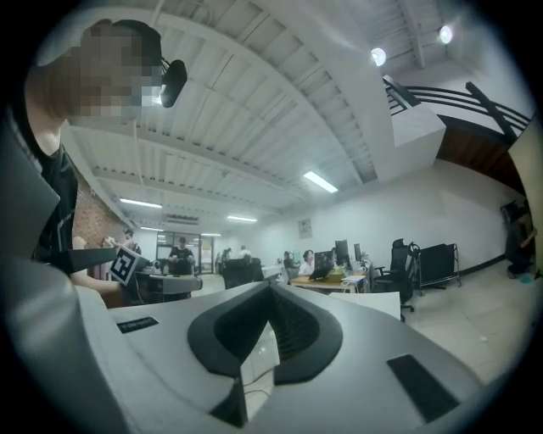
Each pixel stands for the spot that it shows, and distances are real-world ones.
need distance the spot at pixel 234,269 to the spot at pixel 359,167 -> Approximately 4.27 m
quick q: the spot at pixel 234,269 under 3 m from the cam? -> Yes
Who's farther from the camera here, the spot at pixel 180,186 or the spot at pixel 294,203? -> The spot at pixel 294,203
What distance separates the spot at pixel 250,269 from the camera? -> Approximately 2.63 m
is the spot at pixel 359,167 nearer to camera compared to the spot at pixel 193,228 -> Yes
